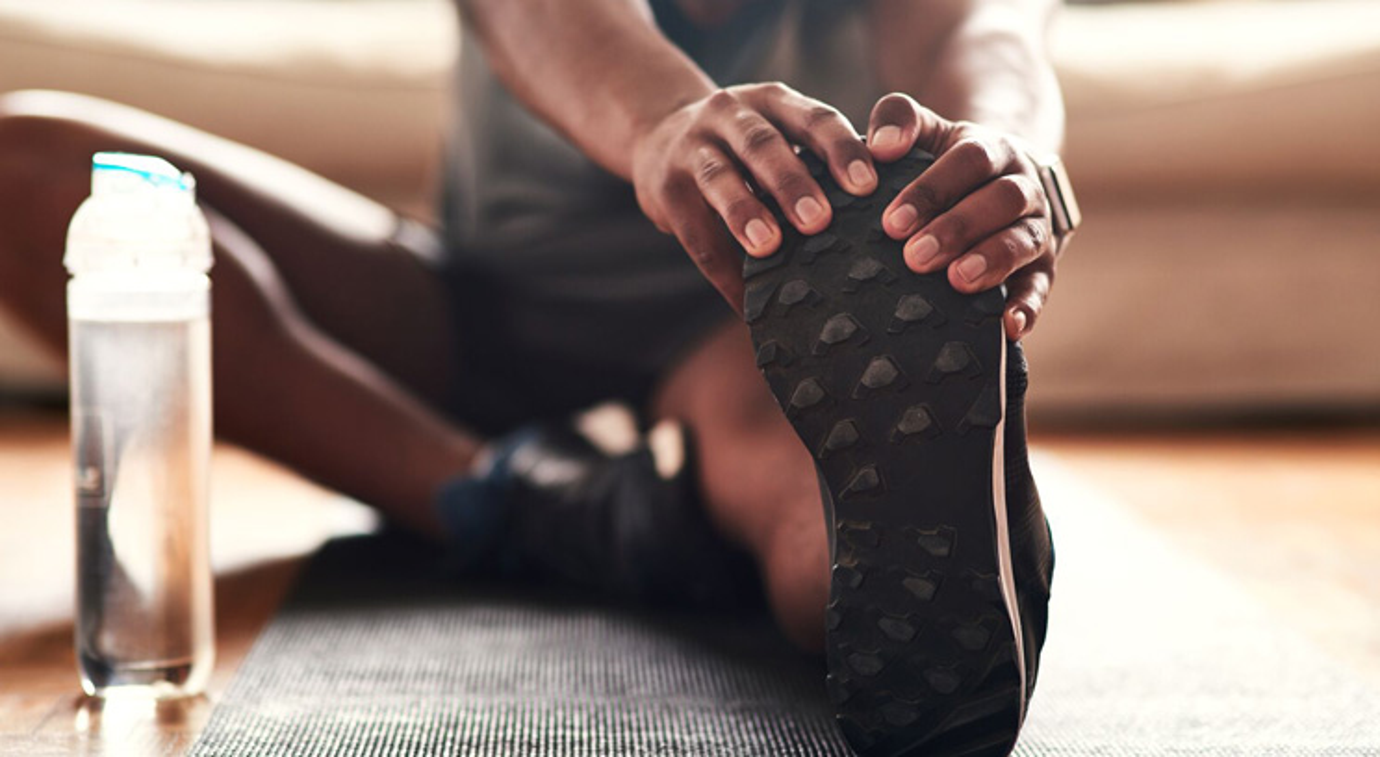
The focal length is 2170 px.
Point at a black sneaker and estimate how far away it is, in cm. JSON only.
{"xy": [594, 524], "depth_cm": 133.2}
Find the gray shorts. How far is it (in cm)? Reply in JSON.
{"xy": [574, 321], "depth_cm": 153.2}
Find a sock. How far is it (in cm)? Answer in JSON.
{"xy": [479, 509], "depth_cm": 137.9}
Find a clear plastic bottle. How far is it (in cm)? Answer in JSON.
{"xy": [141, 427], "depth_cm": 114.1}
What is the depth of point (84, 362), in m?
1.141
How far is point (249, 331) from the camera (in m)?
1.385
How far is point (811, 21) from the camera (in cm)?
146.0
